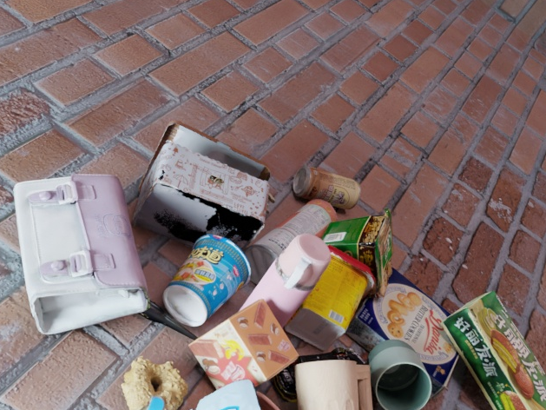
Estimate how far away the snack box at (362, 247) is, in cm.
129.9
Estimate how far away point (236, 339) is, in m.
1.02
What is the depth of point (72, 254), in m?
0.97
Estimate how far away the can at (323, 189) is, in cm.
146.4
